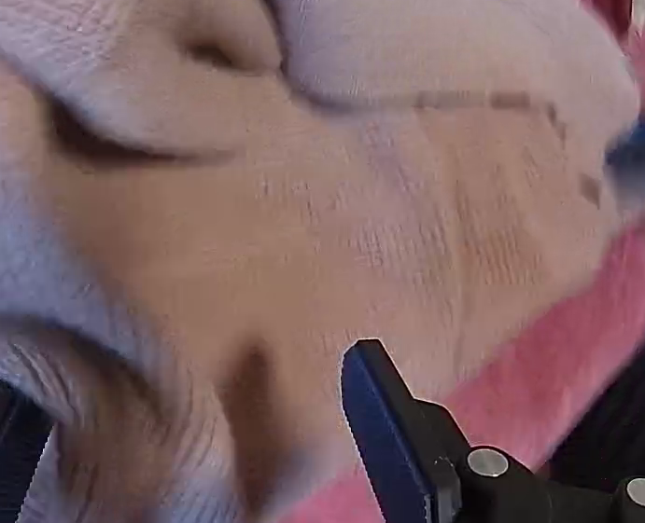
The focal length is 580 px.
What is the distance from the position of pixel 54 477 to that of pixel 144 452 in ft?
0.061

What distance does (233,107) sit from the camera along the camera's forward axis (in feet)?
0.472

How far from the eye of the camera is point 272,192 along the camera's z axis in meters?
0.152

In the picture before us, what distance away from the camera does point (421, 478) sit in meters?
0.080

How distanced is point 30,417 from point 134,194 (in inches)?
2.16

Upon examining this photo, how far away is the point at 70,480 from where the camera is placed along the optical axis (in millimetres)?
96

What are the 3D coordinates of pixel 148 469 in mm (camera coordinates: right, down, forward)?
(-33, 42, 105)

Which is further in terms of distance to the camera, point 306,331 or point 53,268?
point 306,331

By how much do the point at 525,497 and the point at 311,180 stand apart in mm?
110

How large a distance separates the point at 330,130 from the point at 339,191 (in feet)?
0.064

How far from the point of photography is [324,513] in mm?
161

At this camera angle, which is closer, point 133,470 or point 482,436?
point 133,470

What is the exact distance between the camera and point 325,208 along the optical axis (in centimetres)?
16.4

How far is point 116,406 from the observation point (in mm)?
102

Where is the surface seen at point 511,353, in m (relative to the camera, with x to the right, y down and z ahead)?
(0.080, 0.039, 0.231)

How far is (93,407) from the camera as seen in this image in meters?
0.097

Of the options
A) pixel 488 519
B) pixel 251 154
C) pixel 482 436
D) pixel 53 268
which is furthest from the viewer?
pixel 482 436

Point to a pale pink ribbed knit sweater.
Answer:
(203, 91)
